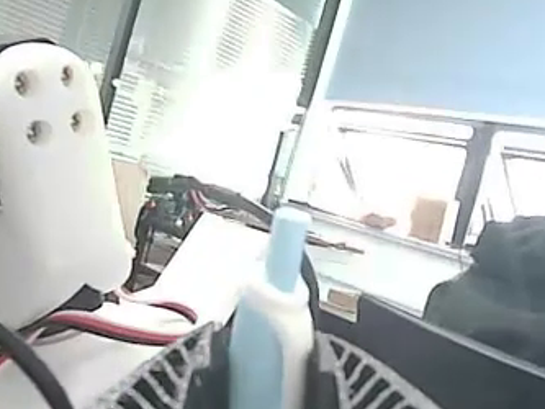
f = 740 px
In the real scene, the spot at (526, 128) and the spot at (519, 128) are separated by 4 centimetres, point to point.
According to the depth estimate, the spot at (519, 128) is 295 centimetres from the camera.
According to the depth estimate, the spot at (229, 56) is 371 centimetres from the camera.
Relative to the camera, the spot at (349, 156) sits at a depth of 367 centimetres.
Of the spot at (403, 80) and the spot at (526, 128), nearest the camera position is the spot at (526, 128).
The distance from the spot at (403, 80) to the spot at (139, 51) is 123 centimetres.
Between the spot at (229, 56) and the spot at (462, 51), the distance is 116 centimetres.
